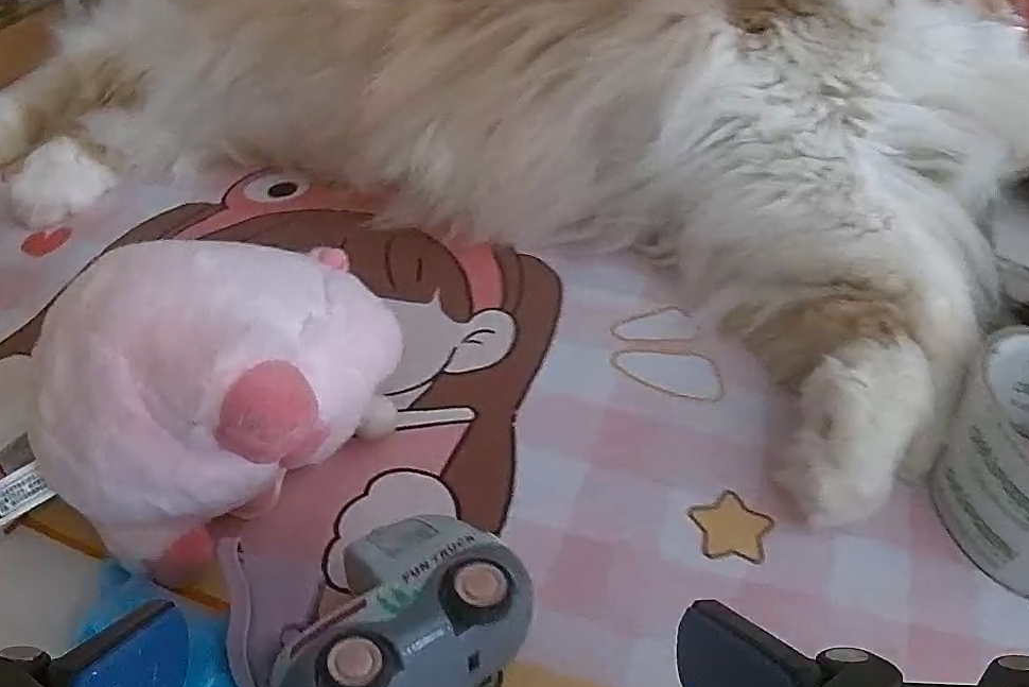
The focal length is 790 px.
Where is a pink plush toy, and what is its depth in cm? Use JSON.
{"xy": [204, 394], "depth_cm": 15.7}
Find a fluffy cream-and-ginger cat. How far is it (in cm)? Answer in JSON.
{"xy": [564, 65], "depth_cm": 26.0}
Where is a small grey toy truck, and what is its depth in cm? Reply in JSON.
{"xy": [405, 649], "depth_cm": 15.0}
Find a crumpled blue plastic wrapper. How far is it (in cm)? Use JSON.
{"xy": [151, 665], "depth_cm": 11.2}
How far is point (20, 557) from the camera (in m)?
0.211
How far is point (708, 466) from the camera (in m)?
0.233
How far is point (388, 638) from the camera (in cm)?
15.0
